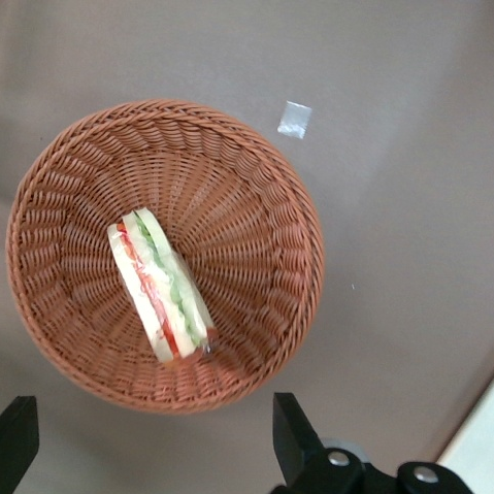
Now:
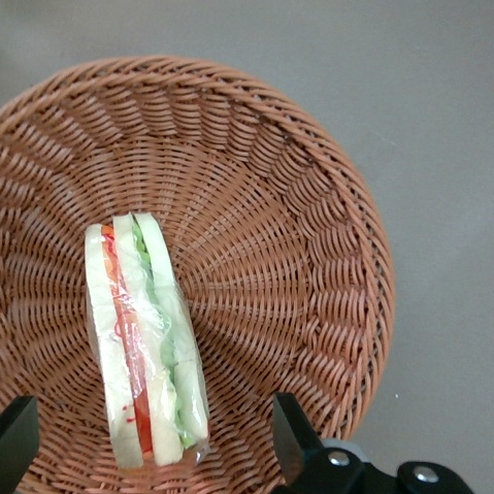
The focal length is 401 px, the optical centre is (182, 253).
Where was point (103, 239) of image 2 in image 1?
[120, 234]
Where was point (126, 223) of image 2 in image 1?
[131, 219]
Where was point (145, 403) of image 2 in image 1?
[168, 326]
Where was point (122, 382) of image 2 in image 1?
[152, 317]
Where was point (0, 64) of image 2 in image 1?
[15, 129]
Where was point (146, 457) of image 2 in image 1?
[176, 355]
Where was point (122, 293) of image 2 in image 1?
[140, 266]
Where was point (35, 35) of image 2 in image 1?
[33, 101]
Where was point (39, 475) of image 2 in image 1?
[123, 391]
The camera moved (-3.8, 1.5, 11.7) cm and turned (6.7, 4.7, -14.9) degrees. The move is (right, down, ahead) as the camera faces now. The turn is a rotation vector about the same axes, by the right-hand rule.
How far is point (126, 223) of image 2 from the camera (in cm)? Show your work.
Match in image 1: (131, 219)
Lens distortion: small
Corrected for the turn = (131, 219) rotated by (-6.7, -4.7, 14.9) degrees = (102, 249)
Parallax in y = 249 − 223 = 26 px
Pixels from centre = 249 − 253 = -4 px
Depth = (focal length × move down − pixels from centre × move ahead) / parallax = (401 × 1.5 − (-4) × 11.7) / 26 = (601.5 − (-46.8)) / 26 = 648.3 / 26 = 24.9 cm
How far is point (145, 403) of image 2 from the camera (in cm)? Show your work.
Match in image 1: (168, 326)
Lens distortion: small
Corrected for the turn = (168, 326) rotated by (-6.7, -4.7, 14.9) degrees = (109, 365)
Parallax in y = 365 − 403 = -38 px
Pixels from centre = 365 − 253 = 112 px
Depth = (focal length × move down − pixels from centre × move ahead) / parallax = (401 × 1.5 − 112 × 11.7) / (-38) = (601.5 − 1310.4) / (-38) = -708.9 / (-38) = 18.7 cm
